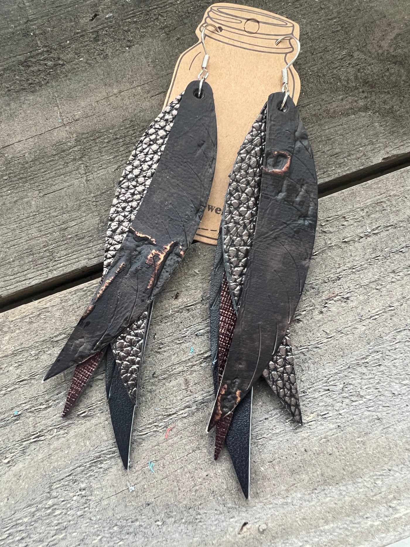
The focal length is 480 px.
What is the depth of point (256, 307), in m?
0.13
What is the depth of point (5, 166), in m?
0.15
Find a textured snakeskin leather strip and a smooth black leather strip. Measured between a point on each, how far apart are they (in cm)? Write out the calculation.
Textured snakeskin leather strip: at (241, 249), depth ~ 13.7 cm
Smooth black leather strip: at (274, 254), depth ~ 13.6 cm
Difference in the image plane ~ 0.9 cm
Depth difference = 13.7 - 13.6 = 0.1 cm
Straight-line distance = sqrt(difference in the image plane**2 + depth difference**2) = sqrt(0.9**2 + 0.1**2) = 0.9 cm
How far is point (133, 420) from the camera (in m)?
0.14
